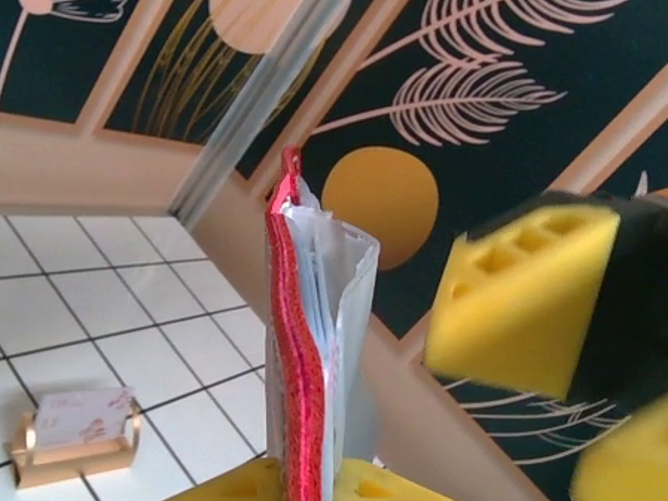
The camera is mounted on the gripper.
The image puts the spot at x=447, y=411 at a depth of 81cm.
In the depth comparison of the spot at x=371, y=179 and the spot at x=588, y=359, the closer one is the spot at x=588, y=359.
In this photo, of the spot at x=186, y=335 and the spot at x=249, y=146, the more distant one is the spot at x=249, y=146.
